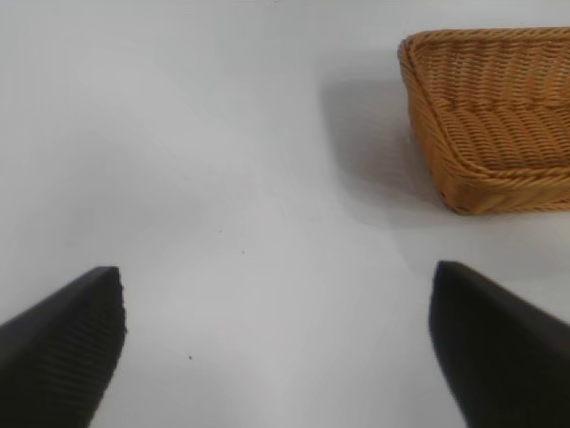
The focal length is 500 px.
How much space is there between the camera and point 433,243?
0.437 meters

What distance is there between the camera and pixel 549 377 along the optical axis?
7.7cm

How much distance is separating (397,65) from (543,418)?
584mm

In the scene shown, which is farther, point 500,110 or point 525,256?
point 500,110

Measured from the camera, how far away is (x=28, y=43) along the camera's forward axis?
24.09 inches

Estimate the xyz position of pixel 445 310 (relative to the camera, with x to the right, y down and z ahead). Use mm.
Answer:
(37, 22, 115)

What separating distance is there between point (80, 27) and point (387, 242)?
487 mm

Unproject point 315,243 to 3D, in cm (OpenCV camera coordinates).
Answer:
(2.6, 2.6, 43.4)

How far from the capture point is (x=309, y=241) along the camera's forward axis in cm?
43.5

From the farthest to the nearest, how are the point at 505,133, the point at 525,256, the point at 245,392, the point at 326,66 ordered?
the point at 326,66, the point at 505,133, the point at 525,256, the point at 245,392

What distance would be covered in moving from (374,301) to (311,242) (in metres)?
0.074

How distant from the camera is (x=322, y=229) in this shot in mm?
444

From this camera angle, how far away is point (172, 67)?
59.2 cm

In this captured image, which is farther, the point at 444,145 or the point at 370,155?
the point at 370,155

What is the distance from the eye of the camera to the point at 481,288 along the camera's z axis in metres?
0.104

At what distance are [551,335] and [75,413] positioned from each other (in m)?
0.088

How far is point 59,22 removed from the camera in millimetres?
645

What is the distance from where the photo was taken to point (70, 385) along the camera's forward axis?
97 millimetres

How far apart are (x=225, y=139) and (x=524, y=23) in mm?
476

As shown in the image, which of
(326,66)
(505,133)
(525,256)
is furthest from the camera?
(326,66)

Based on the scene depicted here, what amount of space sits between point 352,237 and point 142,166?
0.214 metres

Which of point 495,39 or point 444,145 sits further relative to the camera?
point 495,39

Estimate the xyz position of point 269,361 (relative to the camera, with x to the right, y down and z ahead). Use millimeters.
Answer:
(-11, 108, 369)
